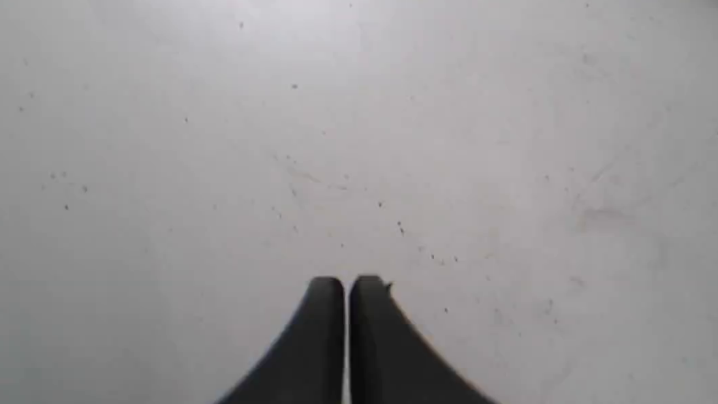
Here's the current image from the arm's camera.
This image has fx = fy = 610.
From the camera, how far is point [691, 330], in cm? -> Its depth is about 25.4cm.
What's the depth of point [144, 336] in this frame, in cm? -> Roughly 22.0cm from the viewpoint.
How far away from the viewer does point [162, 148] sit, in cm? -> Maybe 22.5cm.
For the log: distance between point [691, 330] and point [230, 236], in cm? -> It's about 18.6cm.
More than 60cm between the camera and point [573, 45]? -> No
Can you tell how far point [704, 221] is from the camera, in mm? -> I'd say 258mm.
